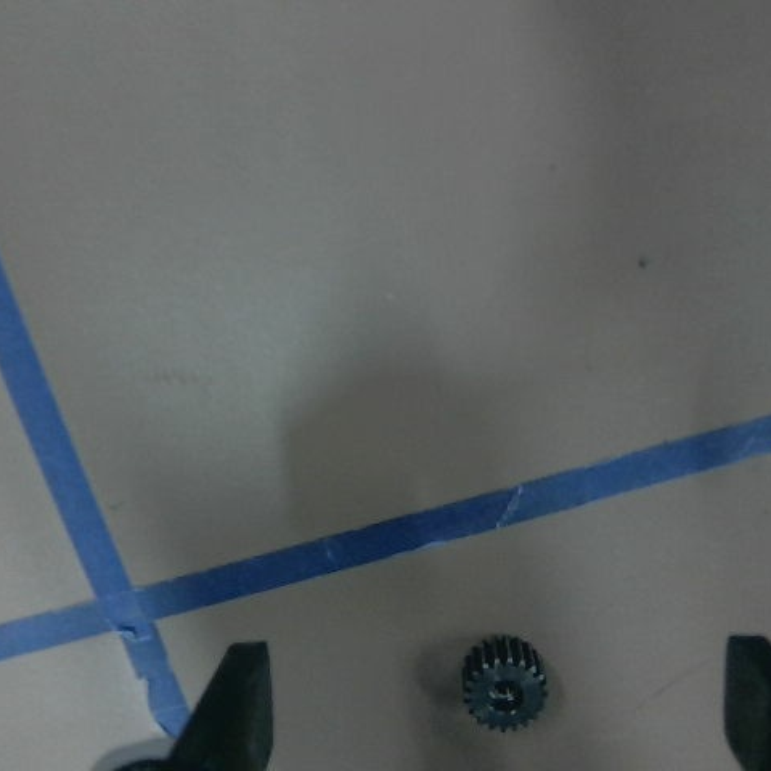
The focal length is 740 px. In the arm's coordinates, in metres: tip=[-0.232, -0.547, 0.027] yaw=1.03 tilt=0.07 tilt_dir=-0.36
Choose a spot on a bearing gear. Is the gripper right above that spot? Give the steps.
Bearing gear: pixel (503, 673)
Spot straight below the gripper: (481, 584)
Error right in the image ≈ 0.005 m
Error up in the image ≈ -0.022 m
Image right, in the arm's axes = (cos(yaw), sin(yaw)) = (cos(1.03), sin(1.03)) = (0.515, 0.857)
Image up, in the arm's axes = (-sin(yaw), cos(yaw)) = (-0.857, 0.515)
Move = error right × image right + error up × image up = 0.005 × (0.515, 0.857) + (-0.022) × (-0.857, 0.515) = (0.021, -0.007) m
Target = tip + move = (-0.232, -0.547) + (0.021, -0.007) = (-0.211, -0.554) m
Distance to move = √(0.021² + (-0.007)²) = 0.022 m
Lined up (within 0.02 m)? 0.022 ≥ 0.02, so no
